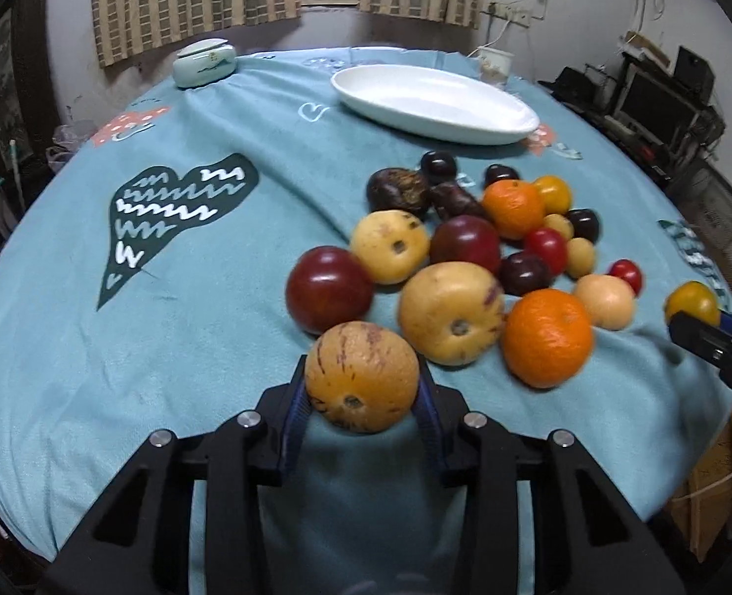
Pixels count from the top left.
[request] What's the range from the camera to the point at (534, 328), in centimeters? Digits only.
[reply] 11.1
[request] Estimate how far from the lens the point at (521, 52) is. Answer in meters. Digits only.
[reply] 0.888
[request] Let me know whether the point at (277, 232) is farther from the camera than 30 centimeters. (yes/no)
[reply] no
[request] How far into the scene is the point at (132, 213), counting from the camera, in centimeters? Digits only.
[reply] 18.3
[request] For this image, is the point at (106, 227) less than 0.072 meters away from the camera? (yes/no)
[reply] no
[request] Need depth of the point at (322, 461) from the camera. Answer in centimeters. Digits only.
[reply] 10.4
